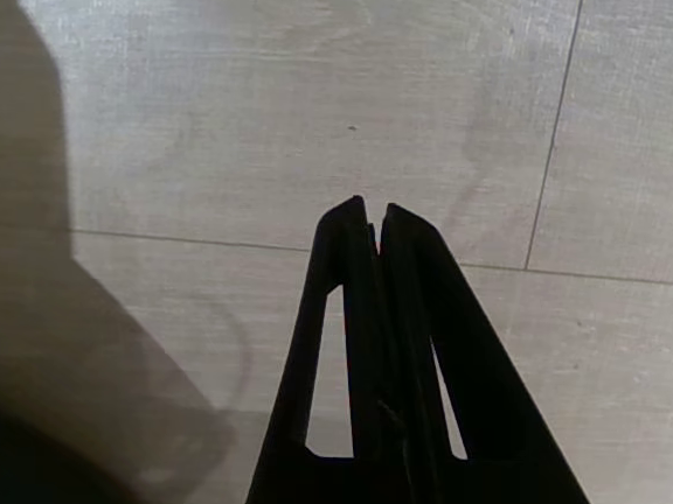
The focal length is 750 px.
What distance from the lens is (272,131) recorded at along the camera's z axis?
0.43m

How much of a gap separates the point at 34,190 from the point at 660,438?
432 millimetres

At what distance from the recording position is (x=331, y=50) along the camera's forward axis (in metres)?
0.42

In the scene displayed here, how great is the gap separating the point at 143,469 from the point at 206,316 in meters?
0.12

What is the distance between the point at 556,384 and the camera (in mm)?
493

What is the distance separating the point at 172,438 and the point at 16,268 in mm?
149

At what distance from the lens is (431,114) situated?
43.1cm

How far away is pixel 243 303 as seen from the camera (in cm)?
46.8

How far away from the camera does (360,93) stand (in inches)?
16.77

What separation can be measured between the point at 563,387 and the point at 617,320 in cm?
5.6

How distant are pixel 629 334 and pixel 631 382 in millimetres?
35

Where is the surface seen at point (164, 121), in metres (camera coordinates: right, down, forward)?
(-0.099, -0.074, 0.429)

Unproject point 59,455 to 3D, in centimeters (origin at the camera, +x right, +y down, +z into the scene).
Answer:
(-18.6, 13.6, 49.8)

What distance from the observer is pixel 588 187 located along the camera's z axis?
1.472 ft

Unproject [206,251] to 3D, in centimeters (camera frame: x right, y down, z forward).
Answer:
(-7.9, 0.0, 45.5)

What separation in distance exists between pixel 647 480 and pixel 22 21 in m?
0.49

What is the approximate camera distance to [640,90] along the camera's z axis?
1.409 feet

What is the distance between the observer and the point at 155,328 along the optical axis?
47.2 cm
